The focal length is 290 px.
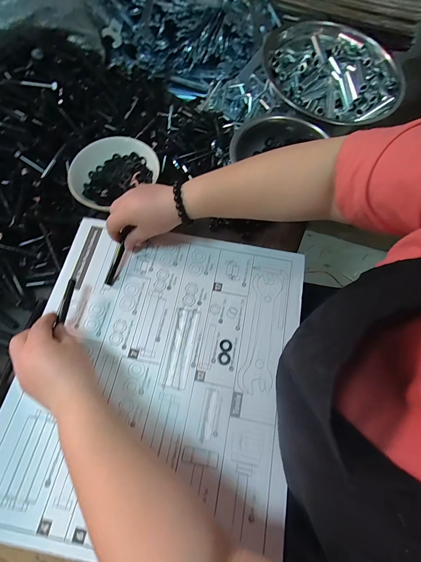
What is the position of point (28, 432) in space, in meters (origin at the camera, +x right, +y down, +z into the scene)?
(-0.203, 0.169, 0.322)

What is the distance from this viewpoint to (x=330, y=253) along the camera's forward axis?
4.044 ft

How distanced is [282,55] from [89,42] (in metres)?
0.35

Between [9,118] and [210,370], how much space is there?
1.547 feet

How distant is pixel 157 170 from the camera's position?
462 mm

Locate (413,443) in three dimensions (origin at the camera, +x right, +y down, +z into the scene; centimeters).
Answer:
(12.3, 9.8, 17.3)

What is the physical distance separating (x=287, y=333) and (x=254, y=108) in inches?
16.87

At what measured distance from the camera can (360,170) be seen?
0.27 metres

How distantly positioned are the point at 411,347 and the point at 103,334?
1.070 feet

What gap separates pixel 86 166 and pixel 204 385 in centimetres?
39.1

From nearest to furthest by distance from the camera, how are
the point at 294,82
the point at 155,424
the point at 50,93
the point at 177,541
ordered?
the point at 177,541 → the point at 155,424 → the point at 50,93 → the point at 294,82

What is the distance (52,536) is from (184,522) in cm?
16.7

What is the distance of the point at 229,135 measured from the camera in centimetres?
48.5

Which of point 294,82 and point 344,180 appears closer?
point 344,180

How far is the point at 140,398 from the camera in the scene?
341 mm

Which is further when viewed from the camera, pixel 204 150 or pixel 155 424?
pixel 204 150

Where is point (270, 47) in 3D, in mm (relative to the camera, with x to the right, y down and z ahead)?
(114, -446, 550)

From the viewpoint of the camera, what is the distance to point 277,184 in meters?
0.33

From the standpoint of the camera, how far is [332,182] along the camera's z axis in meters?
0.30

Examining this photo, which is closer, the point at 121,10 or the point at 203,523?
the point at 203,523

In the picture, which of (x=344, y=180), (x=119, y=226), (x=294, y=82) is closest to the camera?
(x=344, y=180)

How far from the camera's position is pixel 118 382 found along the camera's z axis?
0.35 metres

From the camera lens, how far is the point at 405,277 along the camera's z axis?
22.6cm
